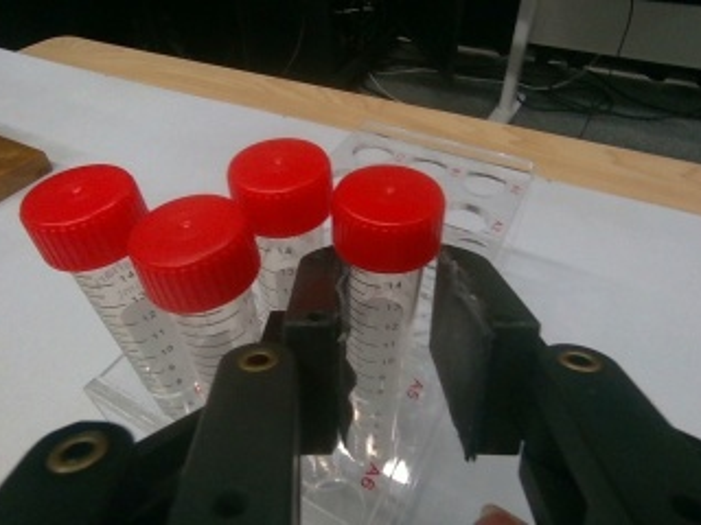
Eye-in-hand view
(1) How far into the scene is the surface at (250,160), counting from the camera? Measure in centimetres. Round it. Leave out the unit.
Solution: 9
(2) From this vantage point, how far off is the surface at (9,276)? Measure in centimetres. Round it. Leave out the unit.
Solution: 25
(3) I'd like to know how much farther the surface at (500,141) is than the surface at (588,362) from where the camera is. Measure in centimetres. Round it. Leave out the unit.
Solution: 31
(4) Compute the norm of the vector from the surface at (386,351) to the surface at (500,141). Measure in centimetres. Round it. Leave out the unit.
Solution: 33
